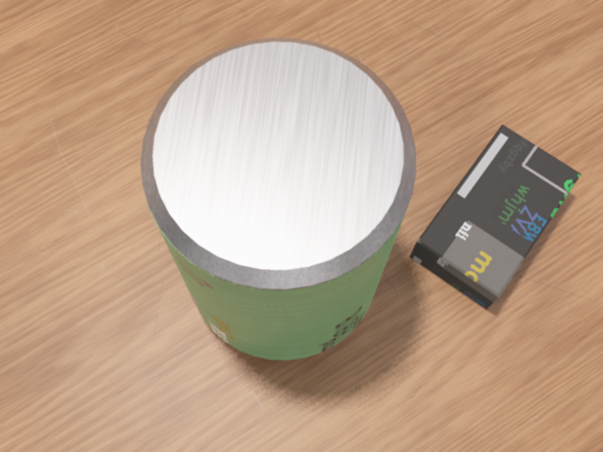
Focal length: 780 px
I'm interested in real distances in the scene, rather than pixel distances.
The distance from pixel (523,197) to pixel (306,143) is 125 millimeters.
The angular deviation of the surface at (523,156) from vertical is 90 degrees.
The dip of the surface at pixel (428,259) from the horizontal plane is 90 degrees.
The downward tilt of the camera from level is 70 degrees.
